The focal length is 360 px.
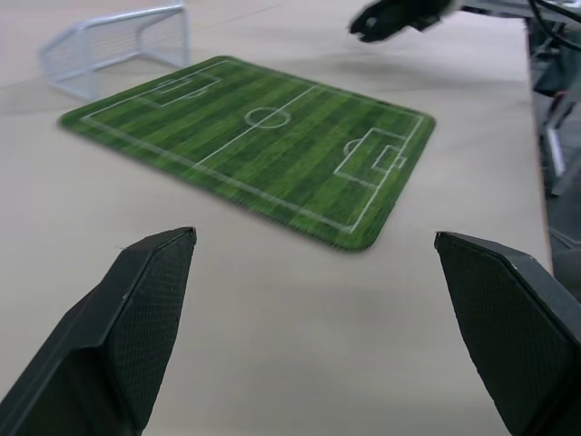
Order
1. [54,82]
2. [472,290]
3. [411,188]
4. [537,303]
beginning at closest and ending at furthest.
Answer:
[537,303] < [472,290] < [411,188] < [54,82]

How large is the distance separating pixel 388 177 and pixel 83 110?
0.734 ft

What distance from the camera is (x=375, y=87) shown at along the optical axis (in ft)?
1.135

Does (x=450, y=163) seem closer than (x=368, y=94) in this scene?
Yes

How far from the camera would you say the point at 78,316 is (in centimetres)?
6.0

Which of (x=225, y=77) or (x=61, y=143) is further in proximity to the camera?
(x=225, y=77)

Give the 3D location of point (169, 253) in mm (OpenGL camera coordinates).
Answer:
(-28, -8, -82)

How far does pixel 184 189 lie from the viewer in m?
0.209

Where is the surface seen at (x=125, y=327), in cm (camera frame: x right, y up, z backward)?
(-2.8, -1.9, -6.1)

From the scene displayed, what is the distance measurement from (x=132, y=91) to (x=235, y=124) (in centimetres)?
9.9

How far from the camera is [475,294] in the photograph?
0.270 feet

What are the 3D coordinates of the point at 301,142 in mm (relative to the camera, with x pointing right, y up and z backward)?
(8, 55, -256)

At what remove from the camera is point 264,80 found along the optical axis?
336 millimetres

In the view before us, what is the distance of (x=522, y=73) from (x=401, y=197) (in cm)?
34.0

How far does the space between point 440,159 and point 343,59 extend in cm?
20.6

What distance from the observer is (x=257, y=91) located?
0.317 m

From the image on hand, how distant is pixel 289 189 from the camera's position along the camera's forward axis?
21.2cm

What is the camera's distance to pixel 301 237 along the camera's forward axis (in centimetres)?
18.5

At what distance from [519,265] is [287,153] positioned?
18.5 centimetres

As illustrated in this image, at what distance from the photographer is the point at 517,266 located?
72 millimetres

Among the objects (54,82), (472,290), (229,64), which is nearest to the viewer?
(472,290)

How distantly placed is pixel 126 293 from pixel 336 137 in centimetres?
22.4

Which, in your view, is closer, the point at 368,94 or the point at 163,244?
the point at 163,244
